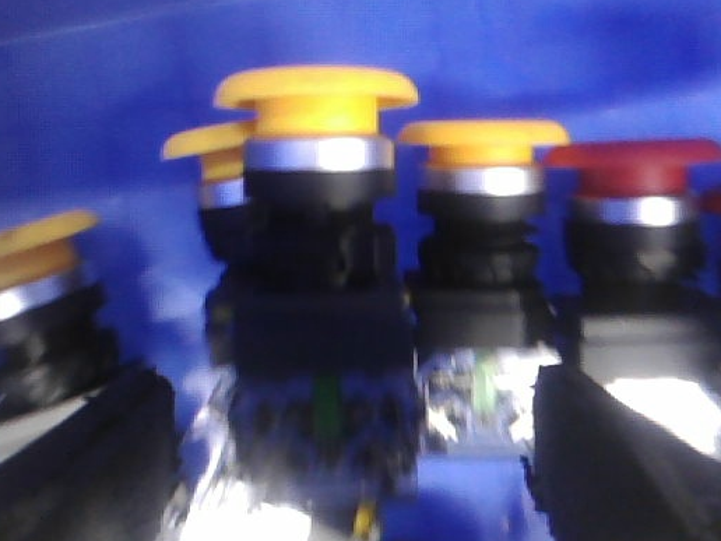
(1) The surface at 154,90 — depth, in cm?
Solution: Roughly 15.9 centimeters.
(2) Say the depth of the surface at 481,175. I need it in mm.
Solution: Roughly 137 millimeters.
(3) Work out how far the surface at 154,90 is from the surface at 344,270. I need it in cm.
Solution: Roughly 6.9 centimeters.
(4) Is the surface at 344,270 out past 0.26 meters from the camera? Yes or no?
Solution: No.
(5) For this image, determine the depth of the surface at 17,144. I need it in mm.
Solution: Roughly 161 millimeters.
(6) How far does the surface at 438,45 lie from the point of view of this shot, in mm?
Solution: Roughly 161 millimeters.
